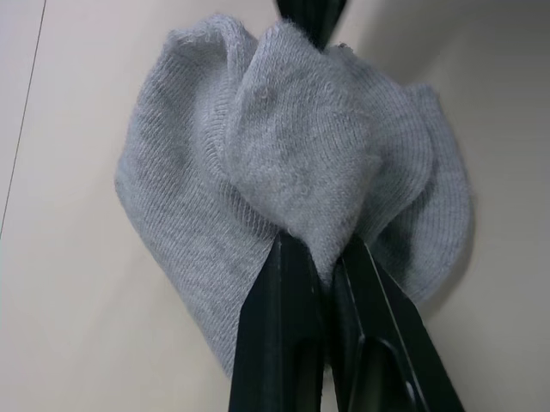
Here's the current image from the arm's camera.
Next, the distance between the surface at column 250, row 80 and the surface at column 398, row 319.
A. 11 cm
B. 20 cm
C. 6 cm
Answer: C.
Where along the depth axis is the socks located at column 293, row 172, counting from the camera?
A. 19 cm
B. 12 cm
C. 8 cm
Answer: C.
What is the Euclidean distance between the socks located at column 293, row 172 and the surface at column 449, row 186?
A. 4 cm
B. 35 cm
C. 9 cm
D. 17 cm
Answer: A.
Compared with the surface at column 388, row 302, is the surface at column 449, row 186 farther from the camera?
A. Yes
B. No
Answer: A.
